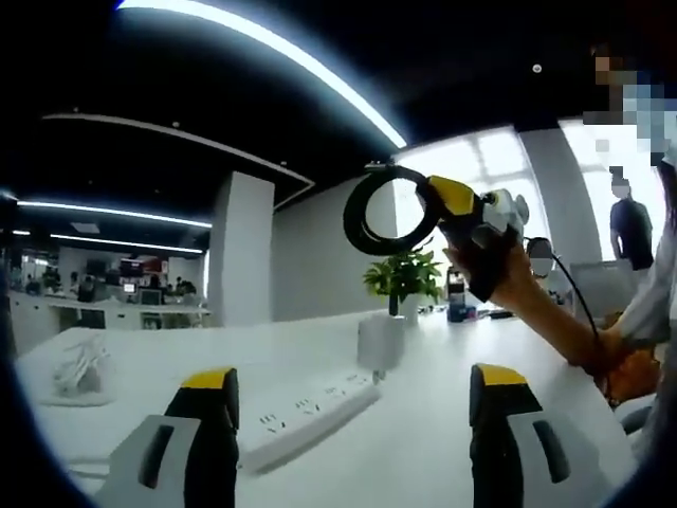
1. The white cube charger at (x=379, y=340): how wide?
I'd put it at 3.8 centimeters.
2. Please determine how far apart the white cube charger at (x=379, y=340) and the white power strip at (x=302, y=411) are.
My estimate is 10.8 centimeters.
